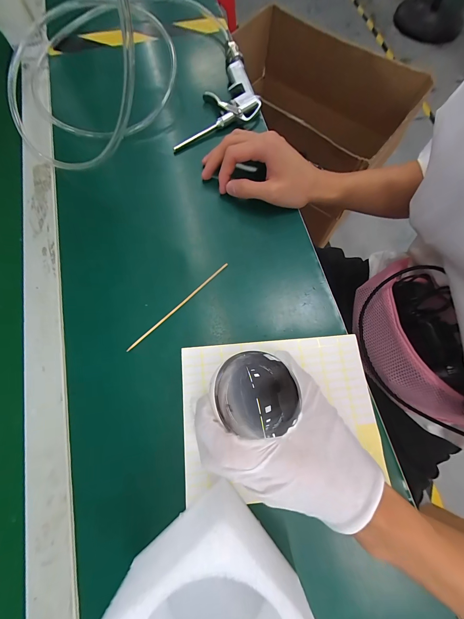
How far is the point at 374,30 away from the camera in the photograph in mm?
1772

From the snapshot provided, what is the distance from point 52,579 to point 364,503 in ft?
0.870

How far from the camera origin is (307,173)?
1.035 feet

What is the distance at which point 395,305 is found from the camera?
0.391m

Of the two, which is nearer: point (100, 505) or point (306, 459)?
point (306, 459)

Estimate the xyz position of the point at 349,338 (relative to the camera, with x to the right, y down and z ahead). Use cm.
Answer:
(12.9, 3.3, 28.3)

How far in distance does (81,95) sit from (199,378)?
503 mm

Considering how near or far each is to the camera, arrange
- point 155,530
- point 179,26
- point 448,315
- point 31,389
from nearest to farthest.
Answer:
point 155,530 < point 31,389 < point 448,315 < point 179,26

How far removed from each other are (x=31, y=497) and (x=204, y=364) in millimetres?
194

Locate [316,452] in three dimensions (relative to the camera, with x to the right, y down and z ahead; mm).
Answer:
(63, 105, 187)

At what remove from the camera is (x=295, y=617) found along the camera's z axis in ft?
0.470

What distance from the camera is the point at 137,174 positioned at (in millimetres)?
337

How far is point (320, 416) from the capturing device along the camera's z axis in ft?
0.673

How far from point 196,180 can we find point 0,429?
3.519ft

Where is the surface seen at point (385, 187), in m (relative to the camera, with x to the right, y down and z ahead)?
(0.219, -0.174, 0.372)

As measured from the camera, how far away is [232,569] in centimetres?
14.8

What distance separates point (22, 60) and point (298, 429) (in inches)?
26.21

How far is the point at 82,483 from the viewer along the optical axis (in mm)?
244

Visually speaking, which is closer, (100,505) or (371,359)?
(100,505)

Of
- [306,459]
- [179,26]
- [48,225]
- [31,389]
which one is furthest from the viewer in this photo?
[179,26]

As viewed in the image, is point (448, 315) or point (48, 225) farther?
point (448, 315)

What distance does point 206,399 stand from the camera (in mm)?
203

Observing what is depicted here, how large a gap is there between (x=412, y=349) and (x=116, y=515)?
1.345 ft
